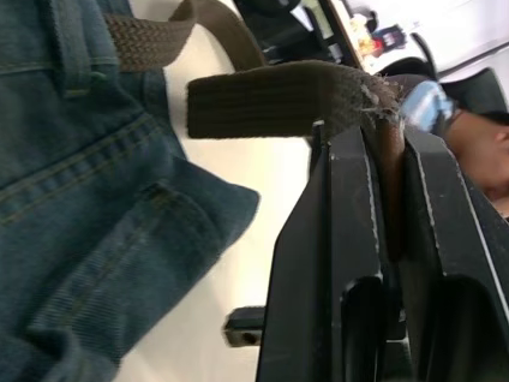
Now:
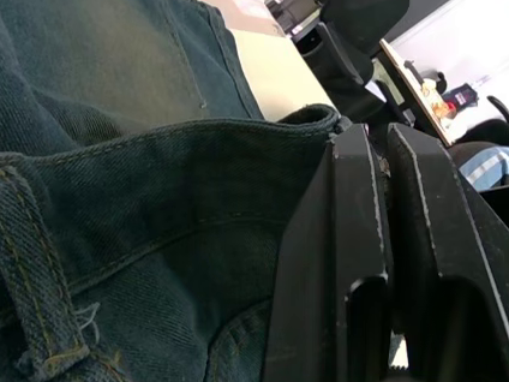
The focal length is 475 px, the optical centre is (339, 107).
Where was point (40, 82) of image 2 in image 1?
out of view
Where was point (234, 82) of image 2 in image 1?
out of view
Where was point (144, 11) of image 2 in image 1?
out of view
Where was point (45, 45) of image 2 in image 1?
out of view
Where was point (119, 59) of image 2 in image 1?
out of view
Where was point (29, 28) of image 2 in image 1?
out of view
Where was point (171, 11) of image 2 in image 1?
out of view
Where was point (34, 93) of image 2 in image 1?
out of view
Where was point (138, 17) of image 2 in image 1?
out of view
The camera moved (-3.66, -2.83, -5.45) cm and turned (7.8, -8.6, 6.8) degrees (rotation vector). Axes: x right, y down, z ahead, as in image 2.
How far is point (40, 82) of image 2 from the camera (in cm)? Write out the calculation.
Match in image 1: out of view, so can't triangulate
Depth by eye ≈ 18.9 cm
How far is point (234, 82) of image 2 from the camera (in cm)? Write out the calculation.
Match in image 1: out of view, so can't triangulate
Depth by eye ≈ 38.6 cm
